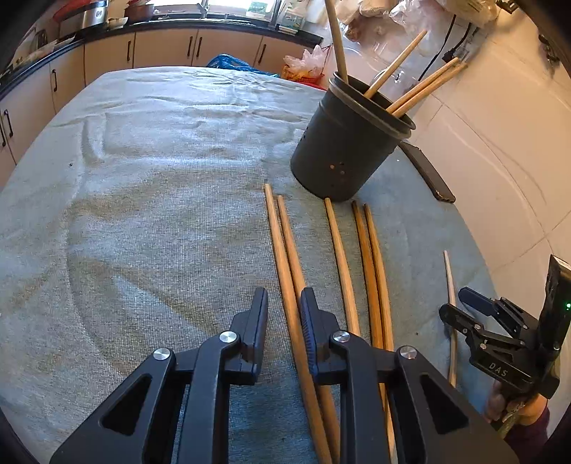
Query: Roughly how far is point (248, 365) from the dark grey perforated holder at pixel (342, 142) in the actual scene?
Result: 15.7 cm
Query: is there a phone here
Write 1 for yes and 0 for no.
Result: 1
